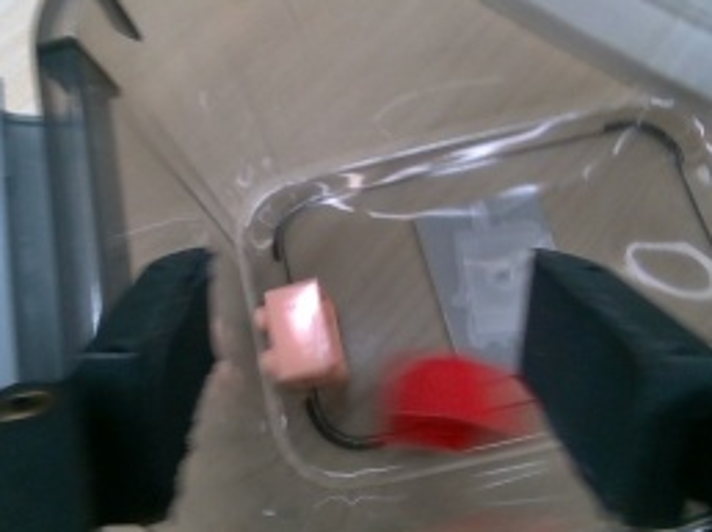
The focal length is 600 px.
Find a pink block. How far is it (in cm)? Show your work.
Location: (302, 334)
Edges: (291, 284), (306, 385)
Span in pixels = √((306 − 291)² + (385 − 284)²) = 102 px
True span ≈ 3.5 cm
Depth = focal length × true span ÷ span in pixels = 600 × 3.5 ÷ 102 = 20.6 cm
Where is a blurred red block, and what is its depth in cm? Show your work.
Location: (442, 398)
Edges: (456, 356), (456, 447)
Span in pixels = 447 − 356 = 91 px
True span ≈ 3.3 cm
Depth = focal length × true span ÷ span in pixels = 600 × 3.3 ÷ 91 = 21.8 cm
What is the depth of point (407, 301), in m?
0.237
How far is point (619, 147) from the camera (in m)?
0.248
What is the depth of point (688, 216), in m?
0.238
